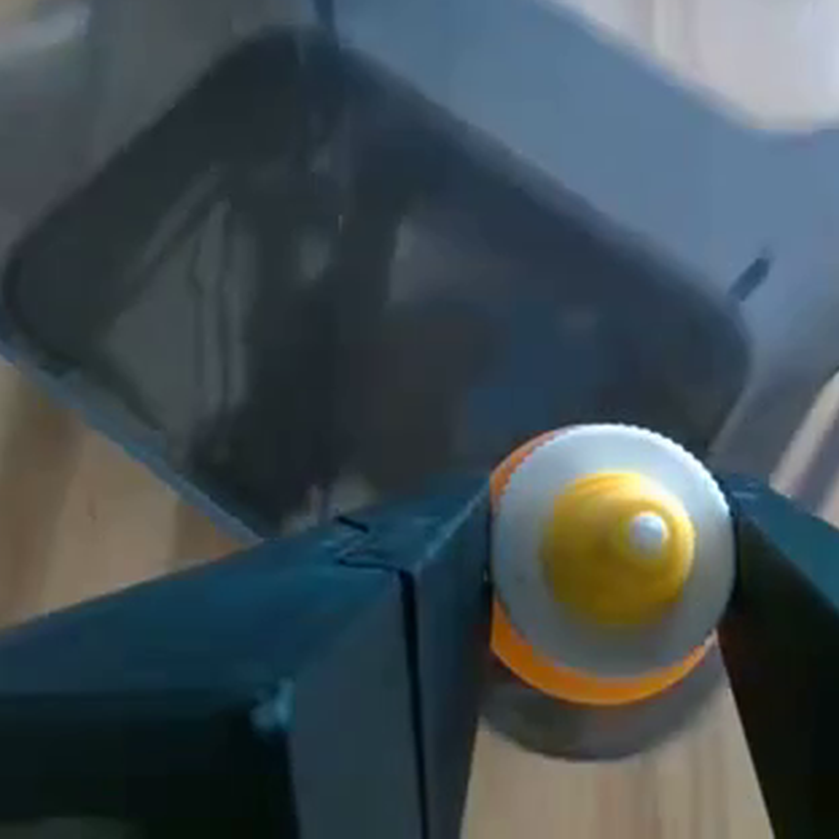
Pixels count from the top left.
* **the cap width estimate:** 0.025 m
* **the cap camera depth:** 0.086 m
